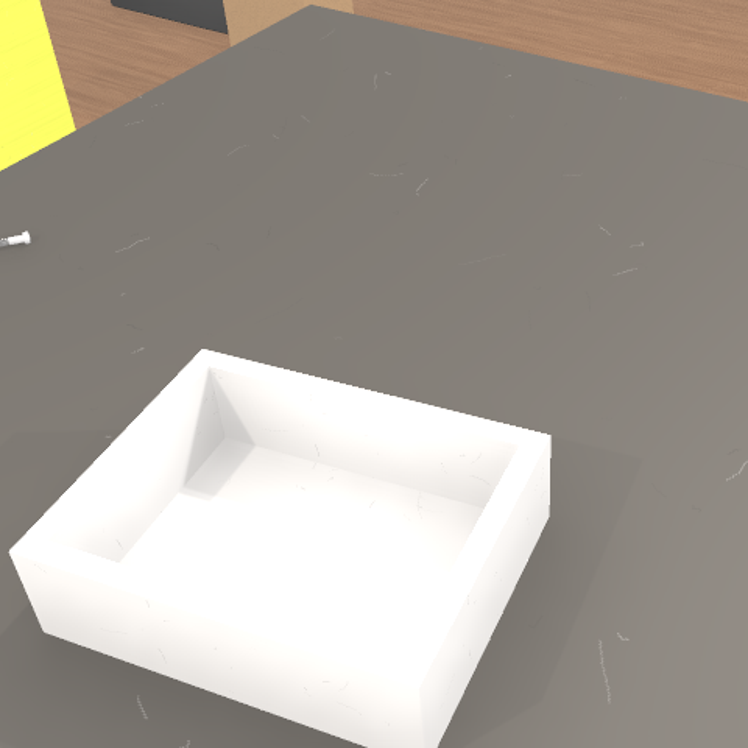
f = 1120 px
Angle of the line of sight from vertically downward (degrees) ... 51
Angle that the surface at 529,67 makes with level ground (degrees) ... 0
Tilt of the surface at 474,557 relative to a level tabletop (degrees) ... 1
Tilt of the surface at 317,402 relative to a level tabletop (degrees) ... 89
